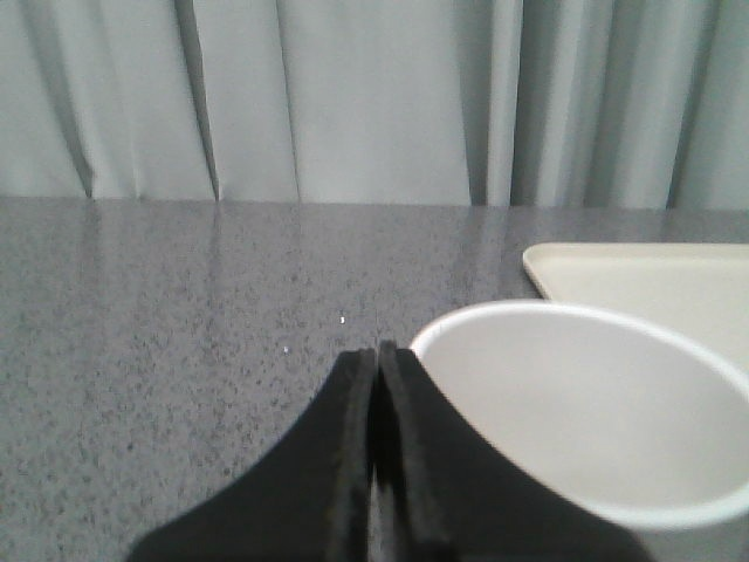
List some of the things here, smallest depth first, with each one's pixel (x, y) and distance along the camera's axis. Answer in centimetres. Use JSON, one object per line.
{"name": "beige tray", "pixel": [700, 292], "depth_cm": 41.6}
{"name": "white curtain", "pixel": [623, 103], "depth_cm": 61.5}

